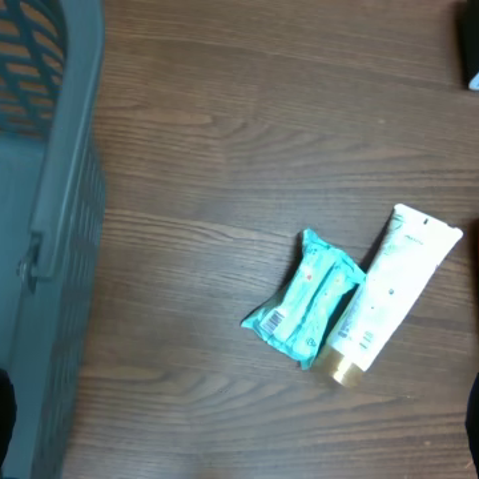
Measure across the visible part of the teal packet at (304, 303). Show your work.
Real size ≈ 12.3 cm
Edge pixels: (274, 348), (340, 250)
Apparent size = sqrt((340 - 274)^2 + (348 - 250)^2) = 118 px
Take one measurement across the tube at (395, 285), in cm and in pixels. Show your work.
Real size ≈ 20.4 cm
Edge pixels: (345, 385), (430, 217)
Apparent size = sqrt((430 - 345)^2 + (385 - 217)^2) = 188 px
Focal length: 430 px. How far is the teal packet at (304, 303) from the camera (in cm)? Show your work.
Distance = focal length * real size / apparent size = 430 * 12.3 / 118 = 44.8 cm
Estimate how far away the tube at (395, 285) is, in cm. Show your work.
Distance = focal length * real size / apparent size = 430 * 20.4 / 188 = 46.7 cm
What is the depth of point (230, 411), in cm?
45.2
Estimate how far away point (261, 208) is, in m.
0.48
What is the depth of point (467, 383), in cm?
48.1
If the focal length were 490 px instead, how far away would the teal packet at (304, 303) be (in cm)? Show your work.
Distance = focal length * real size / apparent size = 490 * 12.3 / 118 = 51.1 cm
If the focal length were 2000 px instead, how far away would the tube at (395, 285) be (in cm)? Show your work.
Distance = focal length * real size / apparent size = 2000 * 20.4 / 188 = 217.0 cm
